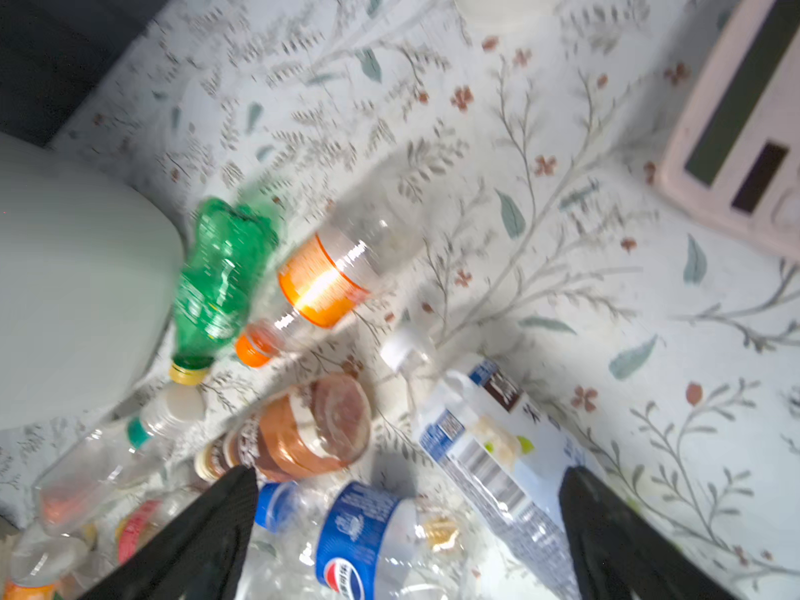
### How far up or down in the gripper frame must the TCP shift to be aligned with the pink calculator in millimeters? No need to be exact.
66 up

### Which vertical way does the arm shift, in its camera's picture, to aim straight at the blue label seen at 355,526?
down

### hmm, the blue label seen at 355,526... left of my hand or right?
left

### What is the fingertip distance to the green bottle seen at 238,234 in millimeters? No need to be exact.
243

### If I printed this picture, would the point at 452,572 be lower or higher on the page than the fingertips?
lower

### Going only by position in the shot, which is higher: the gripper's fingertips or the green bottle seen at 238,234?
the green bottle seen at 238,234

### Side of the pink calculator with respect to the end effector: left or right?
right

